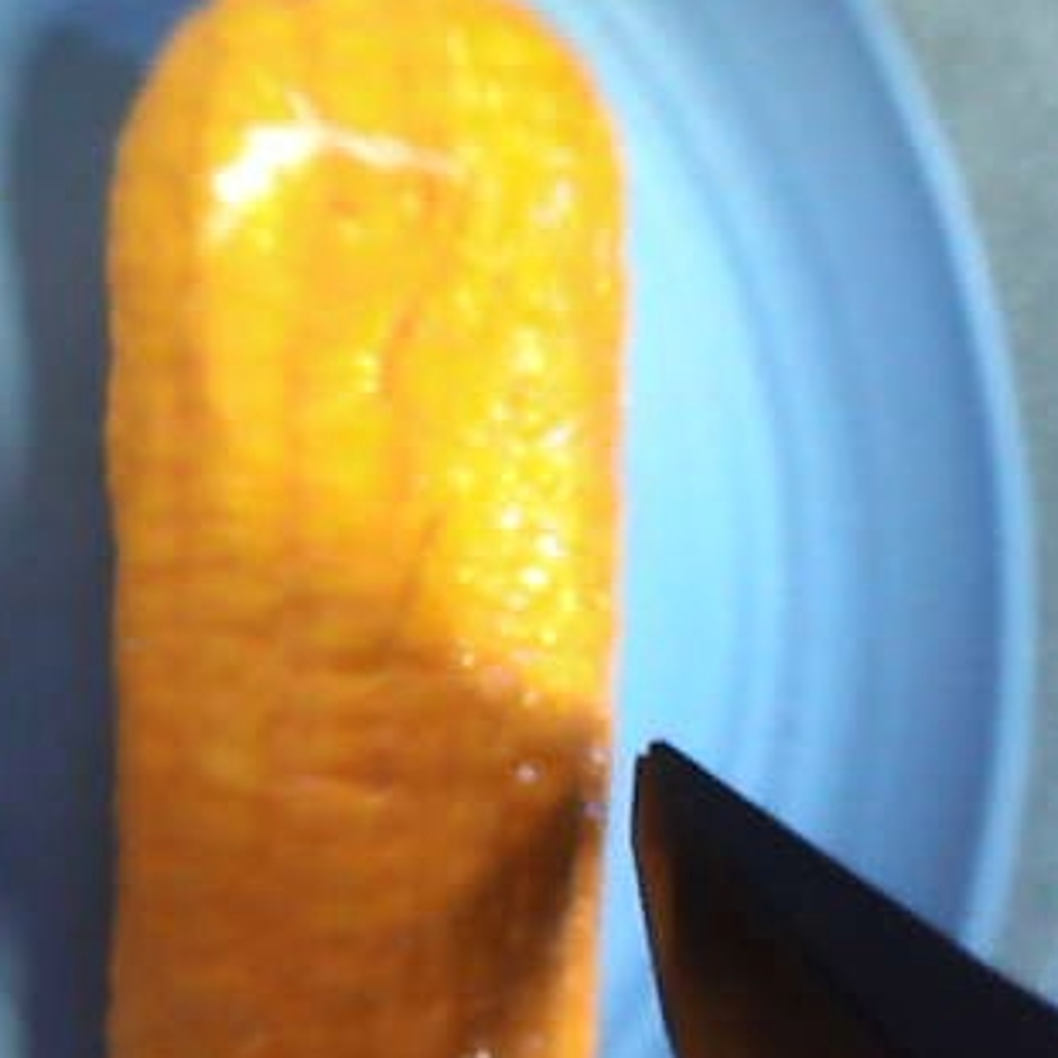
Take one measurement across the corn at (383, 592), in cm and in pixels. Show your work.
Physical size ≈ 4.3 cm
Edge pixels: (117, 592), (616, 592)
Size in pixels = 616 - 117 = 499 px
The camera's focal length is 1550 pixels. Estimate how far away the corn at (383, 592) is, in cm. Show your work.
Depth = focal length · physical size / size in pixels = 1550 · 4.3 / 499 = 13.4 cm
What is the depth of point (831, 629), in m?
0.229
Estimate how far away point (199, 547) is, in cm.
12.8
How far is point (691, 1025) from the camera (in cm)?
10.8
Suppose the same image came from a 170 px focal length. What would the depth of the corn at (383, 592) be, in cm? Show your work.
Depth = focal length · physical size / size in pixels = 170 · 4.3 / 499 = 1.5 cm
